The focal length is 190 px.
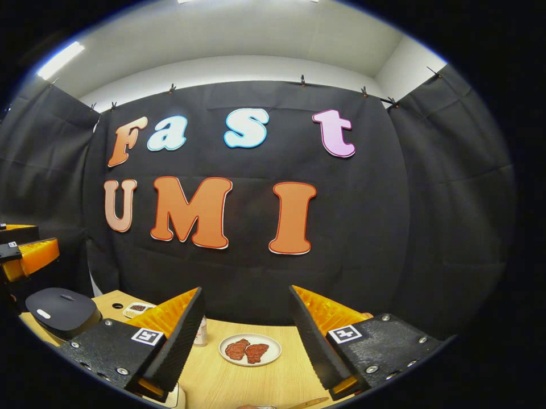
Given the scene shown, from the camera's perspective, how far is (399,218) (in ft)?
2.22

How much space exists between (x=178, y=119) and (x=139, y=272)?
897 millimetres

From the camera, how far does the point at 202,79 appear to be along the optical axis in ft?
2.67

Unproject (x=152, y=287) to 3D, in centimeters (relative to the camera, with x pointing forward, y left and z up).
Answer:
(66.3, 57.1, -47.0)

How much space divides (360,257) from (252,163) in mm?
604

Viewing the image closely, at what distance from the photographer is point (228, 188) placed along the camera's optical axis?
67.2 cm

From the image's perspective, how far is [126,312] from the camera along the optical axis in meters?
0.43

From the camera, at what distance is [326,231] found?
0.67 metres

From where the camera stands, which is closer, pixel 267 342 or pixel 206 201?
pixel 267 342

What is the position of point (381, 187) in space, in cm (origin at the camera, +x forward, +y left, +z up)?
(69.4, -48.0, 8.6)

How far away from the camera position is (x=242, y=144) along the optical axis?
0.69 metres

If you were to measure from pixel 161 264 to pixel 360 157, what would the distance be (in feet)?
3.36

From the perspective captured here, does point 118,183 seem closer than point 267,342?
No

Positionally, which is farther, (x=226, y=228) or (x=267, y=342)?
(x=226, y=228)

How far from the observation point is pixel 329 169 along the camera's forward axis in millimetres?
694

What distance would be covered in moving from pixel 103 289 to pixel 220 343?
1043mm

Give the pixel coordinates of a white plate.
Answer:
[249, 349]

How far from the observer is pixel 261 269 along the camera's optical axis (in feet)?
2.14
